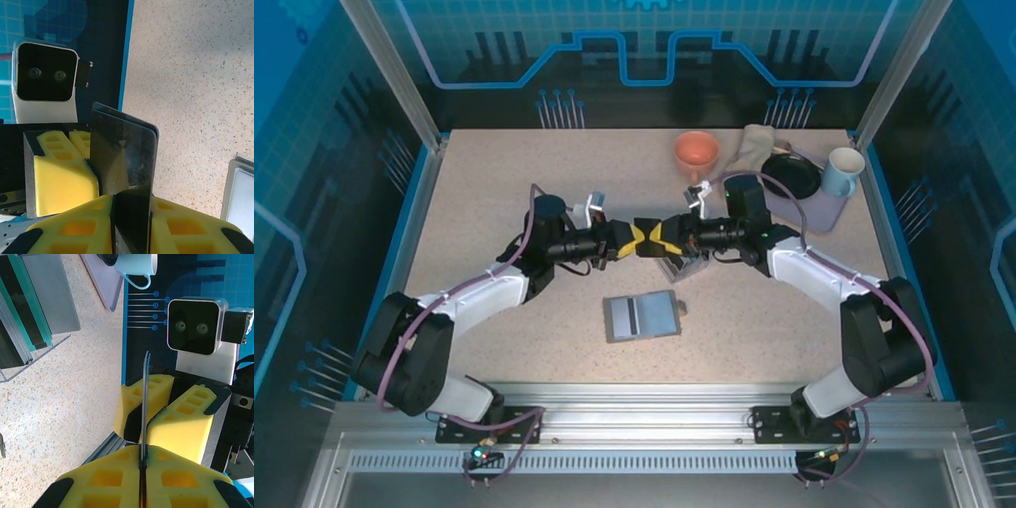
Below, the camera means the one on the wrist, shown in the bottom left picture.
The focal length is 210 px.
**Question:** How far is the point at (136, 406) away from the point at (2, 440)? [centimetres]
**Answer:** roughly 20.1 centimetres

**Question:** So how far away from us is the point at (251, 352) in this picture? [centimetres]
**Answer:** I'd say 61.3 centimetres.

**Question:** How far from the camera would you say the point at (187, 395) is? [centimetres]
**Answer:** It's roughly 12.9 centimetres from the lens.

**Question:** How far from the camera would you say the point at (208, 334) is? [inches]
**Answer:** 6.1 inches, roughly.

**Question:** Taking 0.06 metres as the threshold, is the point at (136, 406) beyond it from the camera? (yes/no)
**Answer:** yes

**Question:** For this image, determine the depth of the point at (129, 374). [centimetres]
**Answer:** The camera is 75.2 centimetres from the point at (129, 374).

